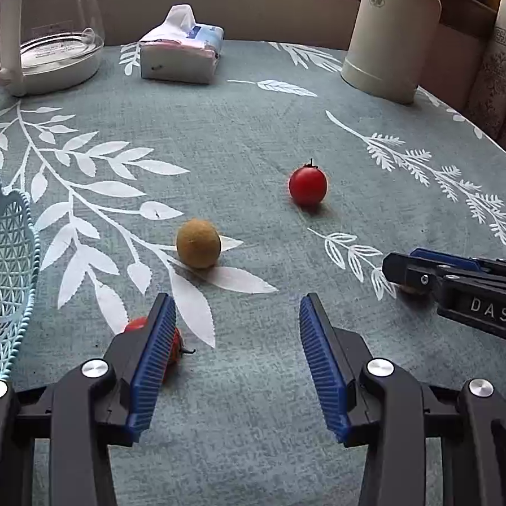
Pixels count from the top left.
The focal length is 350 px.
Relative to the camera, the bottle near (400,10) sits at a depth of 38 cm.
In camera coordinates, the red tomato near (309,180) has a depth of 25 cm.
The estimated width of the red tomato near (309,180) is 3 cm.
